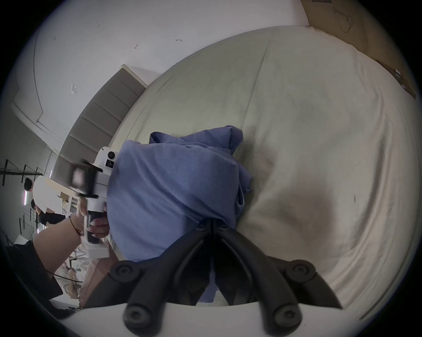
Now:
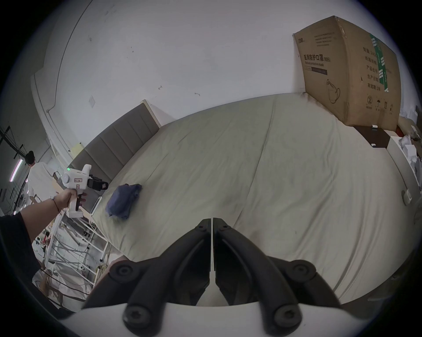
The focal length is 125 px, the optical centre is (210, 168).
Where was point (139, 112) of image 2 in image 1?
[119, 78]
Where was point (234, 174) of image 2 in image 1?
[222, 97]
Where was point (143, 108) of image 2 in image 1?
[123, 73]
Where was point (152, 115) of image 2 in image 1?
[136, 77]
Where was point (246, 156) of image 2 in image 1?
[241, 73]
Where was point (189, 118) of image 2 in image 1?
[174, 67]
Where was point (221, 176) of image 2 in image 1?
[201, 105]
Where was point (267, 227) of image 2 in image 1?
[297, 189]
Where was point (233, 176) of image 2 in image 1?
[219, 100]
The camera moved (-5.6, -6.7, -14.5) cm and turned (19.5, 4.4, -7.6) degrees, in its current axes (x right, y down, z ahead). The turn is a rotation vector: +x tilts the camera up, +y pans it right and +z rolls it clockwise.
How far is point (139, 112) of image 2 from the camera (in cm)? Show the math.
Match in image 1: (119, 78)
Lens distortion: too large to triangulate
Depth: about 105.7 cm
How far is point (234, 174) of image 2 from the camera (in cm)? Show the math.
Match in image 1: (222, 97)
Lens distortion: too large to triangulate
Depth: about 36.8 cm
